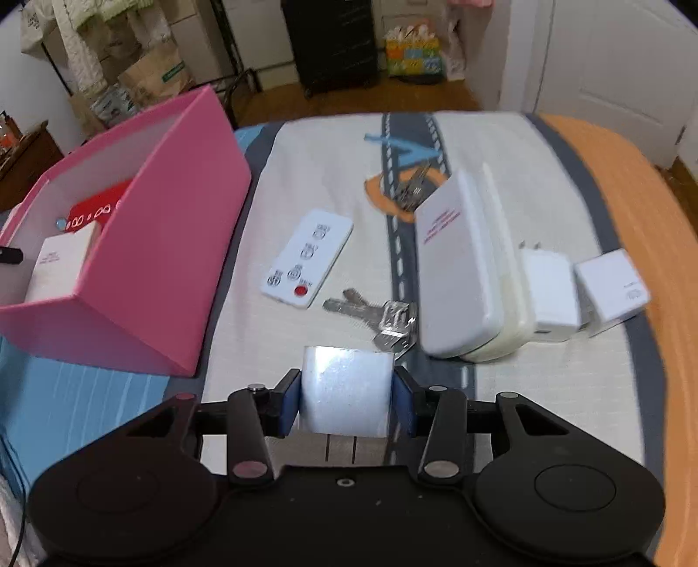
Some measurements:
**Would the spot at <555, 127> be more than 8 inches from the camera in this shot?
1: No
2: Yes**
2

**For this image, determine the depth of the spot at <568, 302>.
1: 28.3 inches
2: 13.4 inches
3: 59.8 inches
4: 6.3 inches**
4

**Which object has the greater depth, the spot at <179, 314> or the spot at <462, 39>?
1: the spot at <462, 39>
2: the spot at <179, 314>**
1

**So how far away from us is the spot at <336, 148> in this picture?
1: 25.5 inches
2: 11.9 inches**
2

